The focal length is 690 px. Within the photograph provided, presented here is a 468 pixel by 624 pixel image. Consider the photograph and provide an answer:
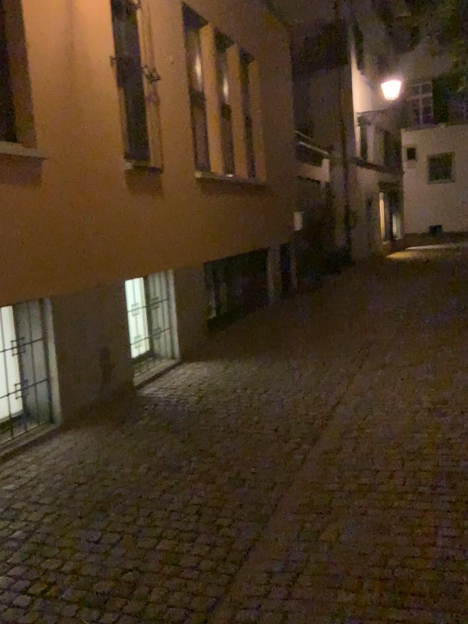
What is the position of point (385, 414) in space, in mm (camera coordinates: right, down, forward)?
(1104, 746, 5054)

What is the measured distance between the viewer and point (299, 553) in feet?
10.6

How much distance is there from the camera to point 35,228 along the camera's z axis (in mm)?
4897

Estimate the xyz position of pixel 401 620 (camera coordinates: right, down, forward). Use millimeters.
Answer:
(626, 1150, 2627)

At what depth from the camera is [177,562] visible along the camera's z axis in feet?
10.5

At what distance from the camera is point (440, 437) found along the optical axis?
4490mm

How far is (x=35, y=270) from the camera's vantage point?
491 centimetres

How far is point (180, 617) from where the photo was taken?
109 inches

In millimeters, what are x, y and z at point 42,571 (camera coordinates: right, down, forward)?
(-872, 1179, 3150)

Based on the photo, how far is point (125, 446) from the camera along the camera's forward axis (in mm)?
4834

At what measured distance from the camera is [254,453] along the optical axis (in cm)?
459

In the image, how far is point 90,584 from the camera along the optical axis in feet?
9.96
